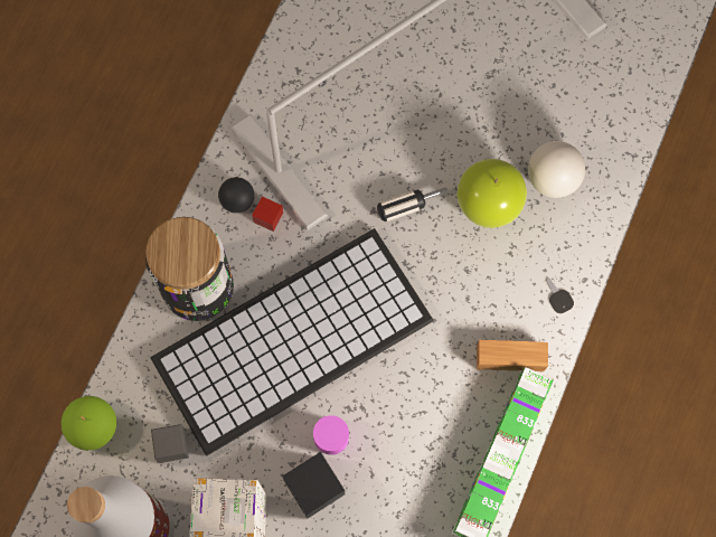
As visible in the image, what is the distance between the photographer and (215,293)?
132.8cm

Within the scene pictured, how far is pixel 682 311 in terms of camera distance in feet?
6.905

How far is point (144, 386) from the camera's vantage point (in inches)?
54.39

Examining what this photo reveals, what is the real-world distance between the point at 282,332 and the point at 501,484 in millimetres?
300

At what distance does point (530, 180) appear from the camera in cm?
142.5

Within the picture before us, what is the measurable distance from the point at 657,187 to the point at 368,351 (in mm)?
975

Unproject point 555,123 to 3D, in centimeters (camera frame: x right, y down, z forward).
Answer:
(24.1, -17.7, 147.9)

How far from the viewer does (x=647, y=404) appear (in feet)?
6.752

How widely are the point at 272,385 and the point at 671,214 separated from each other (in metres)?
1.048

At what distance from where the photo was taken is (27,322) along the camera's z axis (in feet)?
6.838

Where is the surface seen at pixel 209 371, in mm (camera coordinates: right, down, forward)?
(-168, 117, 1370)

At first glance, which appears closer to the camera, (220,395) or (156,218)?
(220,395)

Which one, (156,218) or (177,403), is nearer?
(177,403)

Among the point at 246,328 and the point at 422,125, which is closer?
the point at 246,328

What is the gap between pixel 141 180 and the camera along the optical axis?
7.087 ft

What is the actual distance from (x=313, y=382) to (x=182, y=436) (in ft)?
0.520

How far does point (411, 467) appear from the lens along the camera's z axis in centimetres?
136.0
